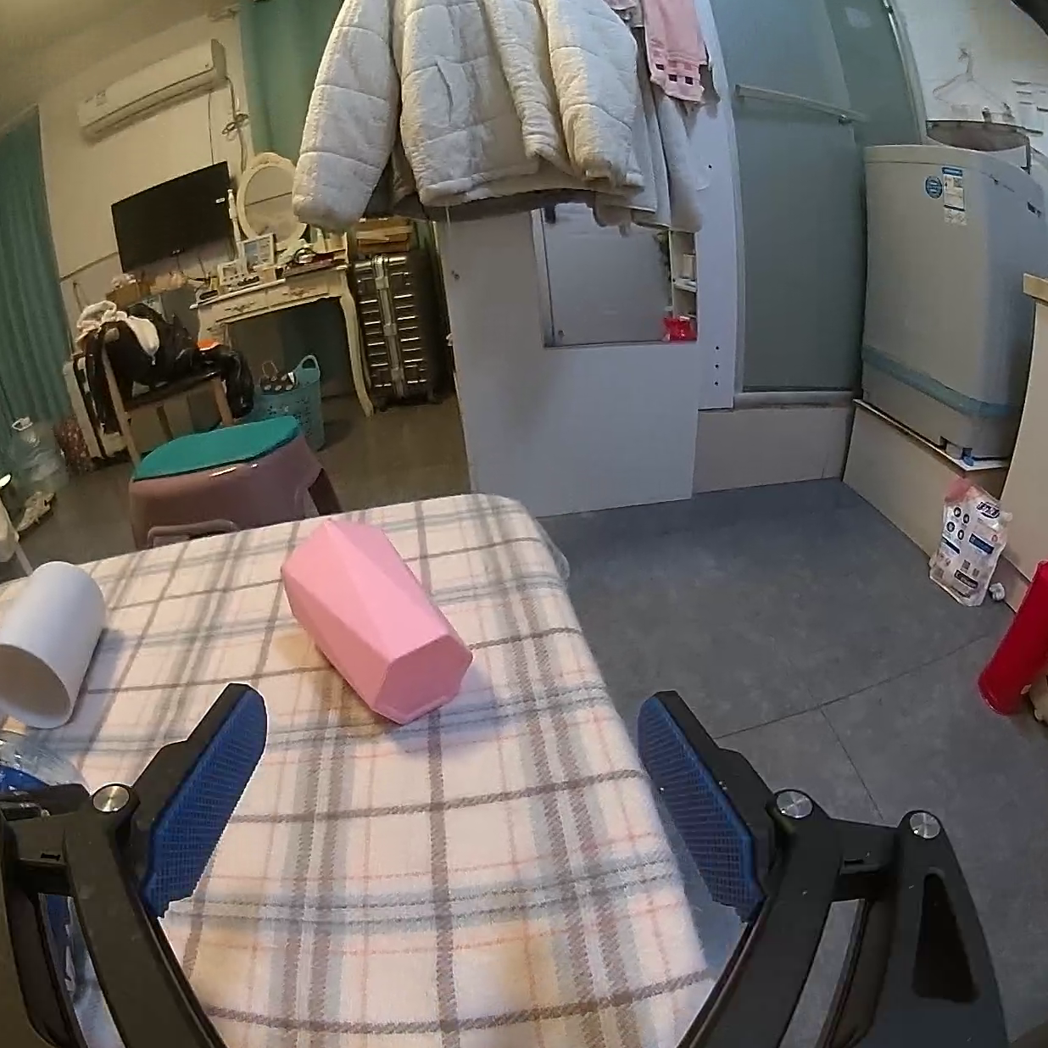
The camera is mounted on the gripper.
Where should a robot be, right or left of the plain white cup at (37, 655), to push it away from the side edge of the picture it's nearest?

left

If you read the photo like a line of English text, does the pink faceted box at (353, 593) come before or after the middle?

before

